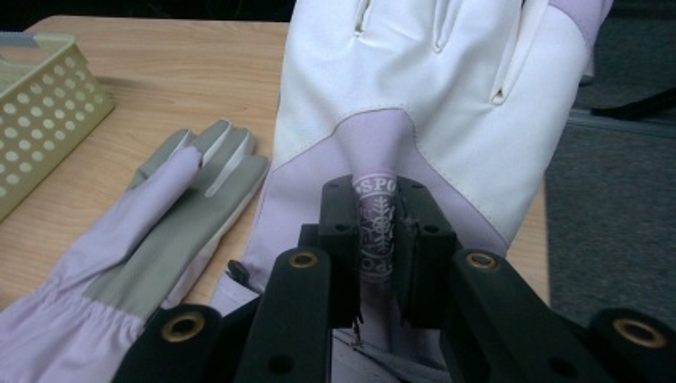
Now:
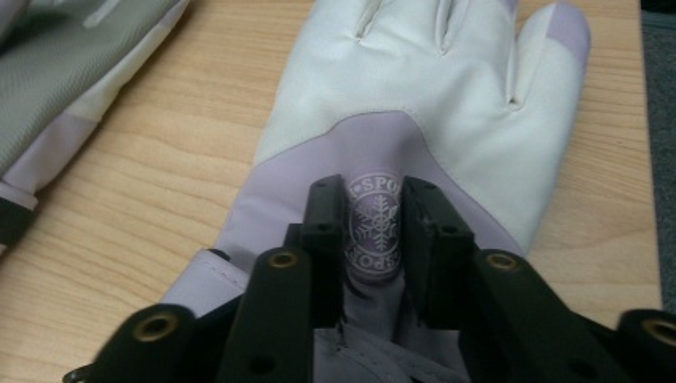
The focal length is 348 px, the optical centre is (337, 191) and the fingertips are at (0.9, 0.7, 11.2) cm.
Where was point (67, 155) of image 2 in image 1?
[195, 280]
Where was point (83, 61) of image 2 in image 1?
[208, 221]
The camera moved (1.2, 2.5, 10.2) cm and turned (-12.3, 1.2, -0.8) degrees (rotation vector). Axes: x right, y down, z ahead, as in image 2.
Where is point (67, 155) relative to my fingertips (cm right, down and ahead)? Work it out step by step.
In image 1: (195, 280)
Lens distortion: small
Without the rotation = (195, 280) rotated by (12.3, -1.2, 0.8) degrees = (190, 202)
Parallax in x = 190 - 67 = 123 px
Pixels from centre = 190 - 337 = -147 px
Depth = (focal length · move right - pixels from centre · move ahead) / parallax = (348 · 1.2 - (-147) · 10.2) / 123 = (417.6 - (-1499.4)) / 123 = 1917 / 123 = 15.6 cm
Right of the camera = (x - centre x) · depth / focal length = (67 - 337) · 15.6 / 348 = -12.1 cm
Down from the camera = (y - centre y) · depth / focal length = (155 - 191) · 15.6 / 348 = -1.6 cm
Offset = (right, down, depth) - fingertips = (-12.1, -1.6, 15.6) - (0.9, 0.7, 11.2) = (-13.0, -2.3, 4.4) cm
Between the fingers? no
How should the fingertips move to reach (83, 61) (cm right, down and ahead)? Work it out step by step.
In image 1: (208, 221)
Lens distortion: small
Without the rotation = (208, 221) rotated by (12.3, -1.2, 0.8) degrees = (199, 144)
Parallax in x = 199 - 83 = 116 px
Pixels from centre = 199 - 337 = -138 px
Depth = (focal length · move right - pixels from centre · move ahead) / parallax = (348 · 1.2 - (-138) · 10.2) / 116 = (417.6 - (-1407.6)) / 116 = 1825.2 / 116 = 15.7 cm
Right of the camera ≈ -11.6 cm
Down from the camera ≈ -6.0 cm
Offset = (right, down, depth) - fingertips = (-11.6, -6.0, 15.7) - (0.9, 0.7, 11.2) = (-12.5, -6.7, 4.5) cm
Between the fingers? no
